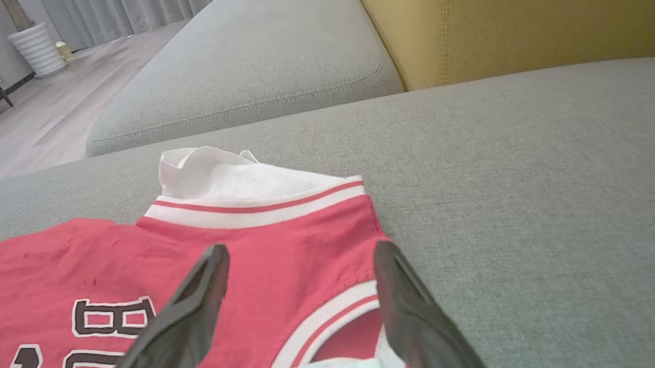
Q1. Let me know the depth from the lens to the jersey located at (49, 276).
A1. 0.231 m

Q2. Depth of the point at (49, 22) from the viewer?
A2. 3.385 m

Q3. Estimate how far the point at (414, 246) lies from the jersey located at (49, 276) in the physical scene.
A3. 0.250 m

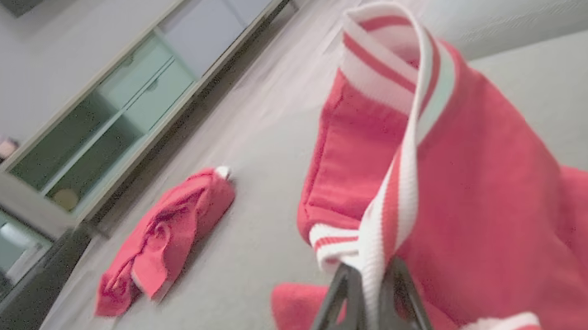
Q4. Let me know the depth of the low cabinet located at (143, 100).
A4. 2.310 m

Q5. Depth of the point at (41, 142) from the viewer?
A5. 2.138 m

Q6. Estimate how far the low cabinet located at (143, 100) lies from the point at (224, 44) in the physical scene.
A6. 0.620 m

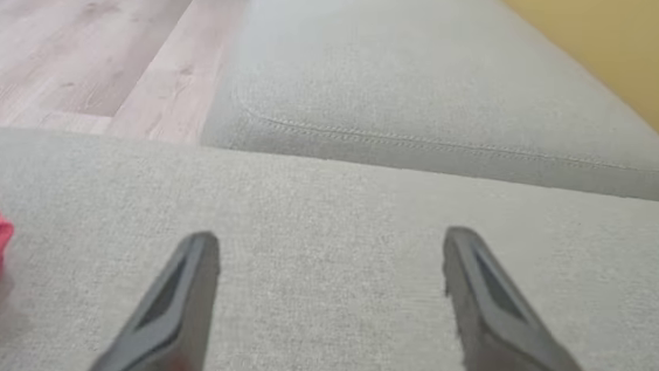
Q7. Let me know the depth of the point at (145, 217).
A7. 0.341 m

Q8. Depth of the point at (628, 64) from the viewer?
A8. 0.877 m

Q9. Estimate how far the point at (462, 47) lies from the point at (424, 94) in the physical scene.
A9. 0.179 m

